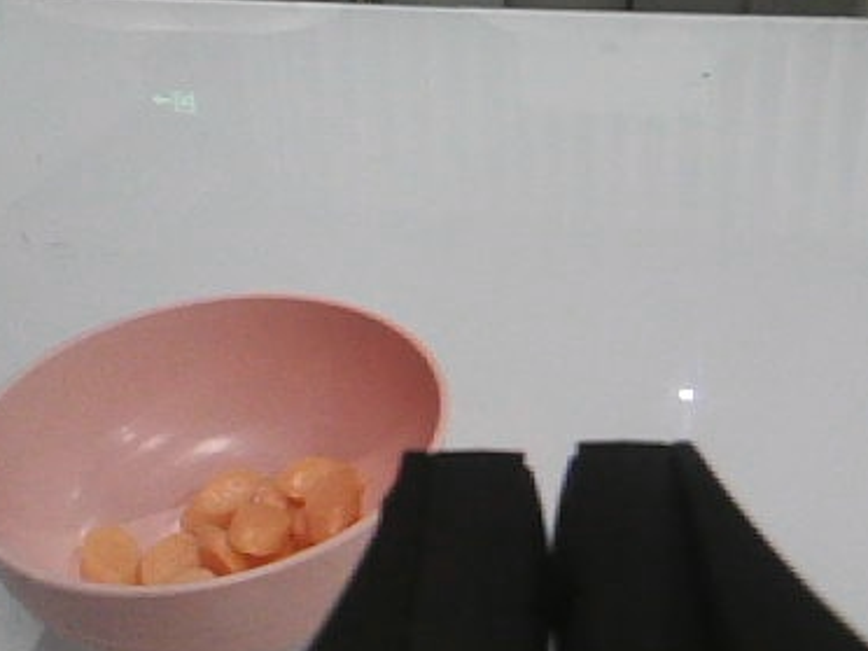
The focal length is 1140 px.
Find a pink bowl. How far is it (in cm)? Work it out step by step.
Pixel: (159, 400)
Endpoints: (72, 639), (291, 297)
Apparent size = √((291 - 72)² + (639 - 297)²) = 406 px
Real size ≈ 12.9 cm
Depth = focal length · real size / apparent size = 1140 · 12.9 / 406 = 36.2 cm
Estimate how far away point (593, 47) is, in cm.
78.7
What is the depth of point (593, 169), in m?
0.610
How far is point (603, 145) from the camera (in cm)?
63.8
